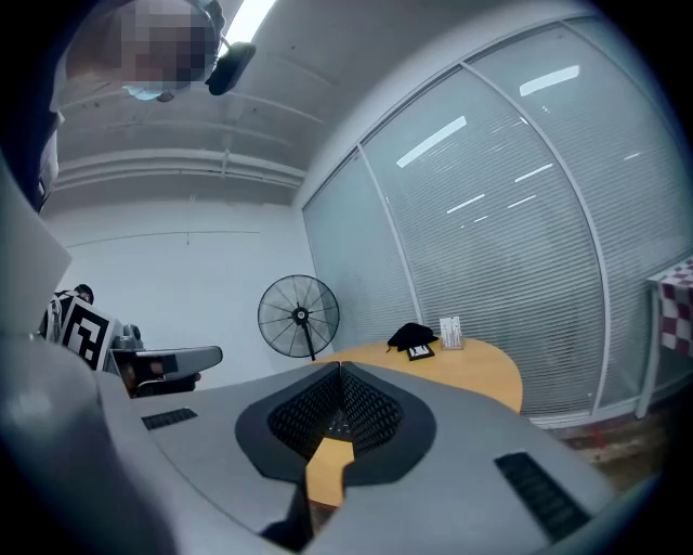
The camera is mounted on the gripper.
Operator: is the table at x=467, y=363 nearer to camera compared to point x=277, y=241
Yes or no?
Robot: yes
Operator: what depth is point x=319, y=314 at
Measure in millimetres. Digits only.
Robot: 1543
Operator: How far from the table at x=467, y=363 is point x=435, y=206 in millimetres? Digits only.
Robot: 871
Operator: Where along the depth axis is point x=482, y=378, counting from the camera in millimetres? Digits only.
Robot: 350
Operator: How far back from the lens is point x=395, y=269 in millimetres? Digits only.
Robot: 1151
